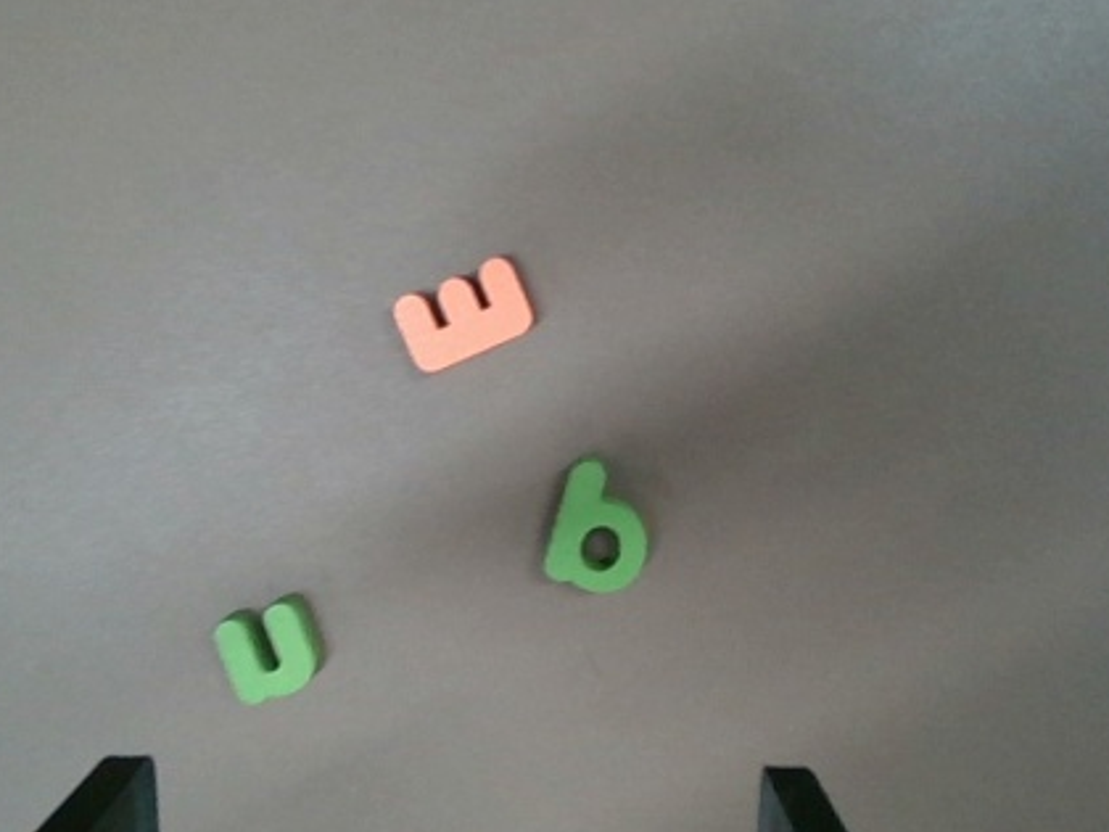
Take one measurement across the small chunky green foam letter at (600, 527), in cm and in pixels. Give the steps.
Actual size ~ 2.4 cm
Edge pixels: (559, 515), (647, 541)
Size in the image = sqrt((647 - 559)**2 + (541 - 515)**2) = 92 px
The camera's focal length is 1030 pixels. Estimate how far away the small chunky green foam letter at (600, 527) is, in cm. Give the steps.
Depth = focal length * actual size / size in the image = 1030 * 2.4 / 92 = 26.9 cm
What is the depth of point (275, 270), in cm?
26.4
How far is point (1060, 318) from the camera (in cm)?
25.9
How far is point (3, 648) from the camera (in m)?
0.282
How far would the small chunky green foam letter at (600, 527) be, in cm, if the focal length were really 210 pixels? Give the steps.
Depth = focal length * actual size / size in the image = 210 * 2.4 / 92 = 5.5 cm
